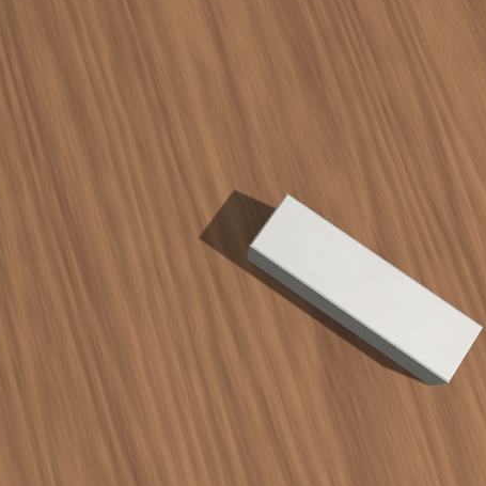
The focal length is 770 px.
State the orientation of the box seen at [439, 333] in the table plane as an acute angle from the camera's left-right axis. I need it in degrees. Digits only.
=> 35
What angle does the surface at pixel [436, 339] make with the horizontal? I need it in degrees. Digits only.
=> 0
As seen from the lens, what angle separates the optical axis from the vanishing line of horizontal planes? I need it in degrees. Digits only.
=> 77
